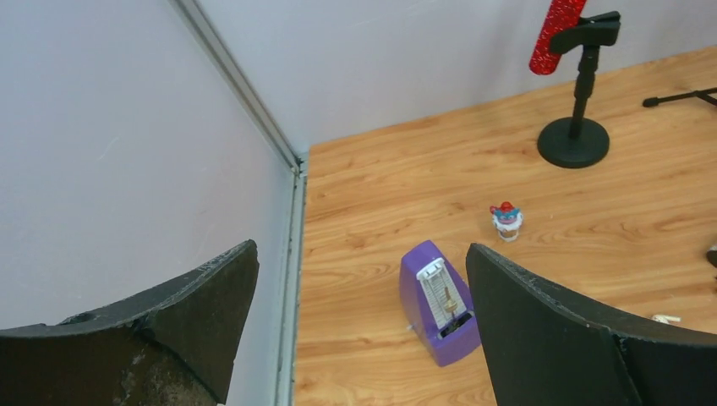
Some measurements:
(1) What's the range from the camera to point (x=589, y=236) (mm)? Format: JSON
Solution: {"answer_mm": 536}
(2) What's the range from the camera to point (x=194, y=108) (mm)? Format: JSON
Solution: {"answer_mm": 553}
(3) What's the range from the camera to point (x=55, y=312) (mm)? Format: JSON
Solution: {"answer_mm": 310}
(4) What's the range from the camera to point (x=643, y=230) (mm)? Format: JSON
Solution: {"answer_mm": 517}
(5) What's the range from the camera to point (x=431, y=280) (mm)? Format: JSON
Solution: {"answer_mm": 380}
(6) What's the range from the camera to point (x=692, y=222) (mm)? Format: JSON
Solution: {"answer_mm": 504}
